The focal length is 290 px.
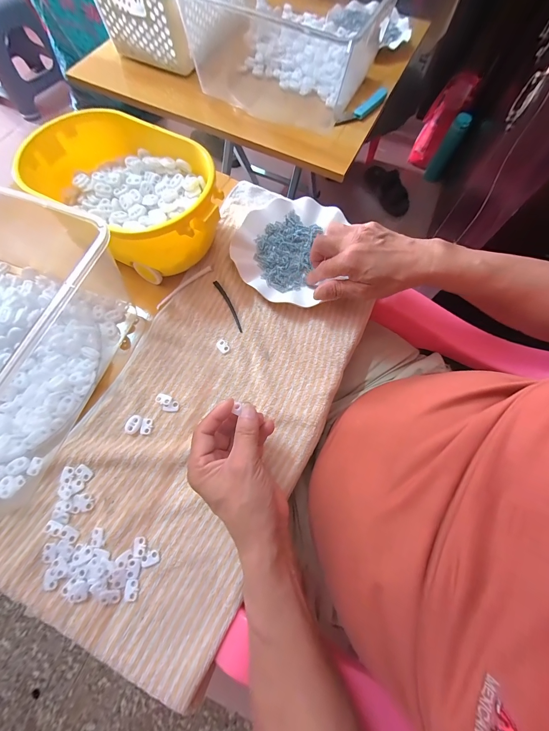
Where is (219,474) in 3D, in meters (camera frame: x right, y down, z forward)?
(-0.050, 0.098, 0.258)

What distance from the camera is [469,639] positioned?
0.166 metres

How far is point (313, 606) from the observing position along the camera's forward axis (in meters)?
0.353

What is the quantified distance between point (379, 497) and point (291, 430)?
0.410 ft

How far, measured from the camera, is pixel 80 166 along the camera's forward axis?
1.321ft

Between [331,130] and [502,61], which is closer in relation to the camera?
[331,130]

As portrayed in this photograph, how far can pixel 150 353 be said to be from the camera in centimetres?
36.9

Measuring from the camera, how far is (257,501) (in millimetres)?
240

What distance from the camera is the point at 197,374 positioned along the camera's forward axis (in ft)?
1.192

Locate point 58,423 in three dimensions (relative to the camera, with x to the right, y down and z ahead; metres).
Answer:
(-0.249, 0.067, 0.329)

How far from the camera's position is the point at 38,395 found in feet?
1.082

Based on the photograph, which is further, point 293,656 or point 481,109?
point 481,109

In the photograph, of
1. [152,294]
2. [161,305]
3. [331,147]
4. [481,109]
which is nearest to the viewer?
[161,305]

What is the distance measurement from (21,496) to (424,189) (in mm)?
1580

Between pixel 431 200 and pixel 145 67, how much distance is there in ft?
3.727

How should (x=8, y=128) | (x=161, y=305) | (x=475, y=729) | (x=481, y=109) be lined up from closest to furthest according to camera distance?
(x=475, y=729) < (x=161, y=305) < (x=481, y=109) < (x=8, y=128)

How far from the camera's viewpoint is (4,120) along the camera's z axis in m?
1.306

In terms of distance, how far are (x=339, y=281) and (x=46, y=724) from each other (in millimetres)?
1103

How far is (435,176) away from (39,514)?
1.625 m

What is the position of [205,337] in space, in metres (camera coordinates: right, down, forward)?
(-0.091, -0.037, 0.380)

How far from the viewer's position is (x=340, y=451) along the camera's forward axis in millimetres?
304

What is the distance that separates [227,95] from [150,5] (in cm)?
16.7

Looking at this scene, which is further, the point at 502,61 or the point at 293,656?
the point at 502,61
